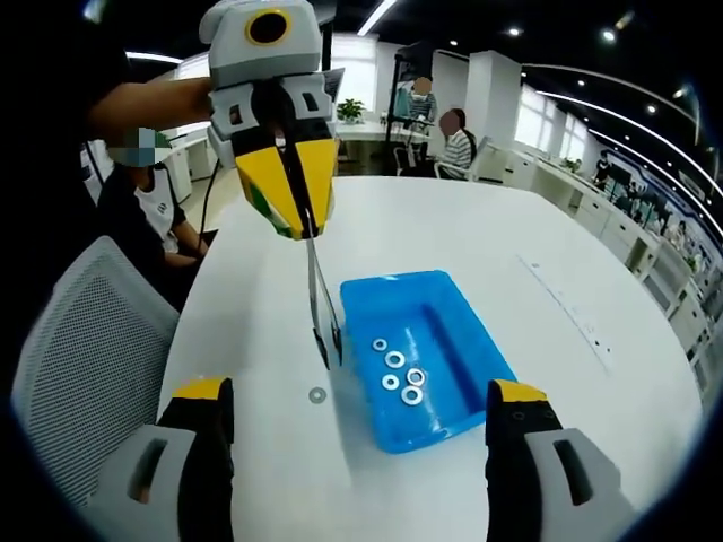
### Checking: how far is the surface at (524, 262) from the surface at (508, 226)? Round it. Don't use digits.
six inches

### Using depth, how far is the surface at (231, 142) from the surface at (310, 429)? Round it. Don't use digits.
nine inches

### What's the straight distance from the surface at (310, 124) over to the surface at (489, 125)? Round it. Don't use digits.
one hundred seventy inches

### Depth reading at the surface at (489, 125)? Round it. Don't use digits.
one hundred seventeen inches

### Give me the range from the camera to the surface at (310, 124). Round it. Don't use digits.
four inches

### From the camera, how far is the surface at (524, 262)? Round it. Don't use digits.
fifteen inches

